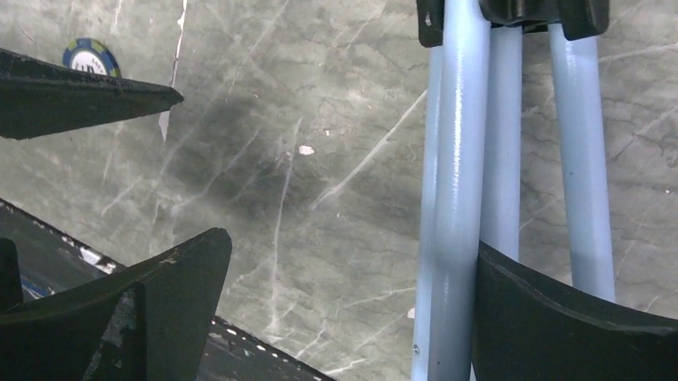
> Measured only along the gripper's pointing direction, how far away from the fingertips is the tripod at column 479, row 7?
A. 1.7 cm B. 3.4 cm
B
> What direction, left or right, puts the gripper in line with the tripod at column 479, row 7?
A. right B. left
A
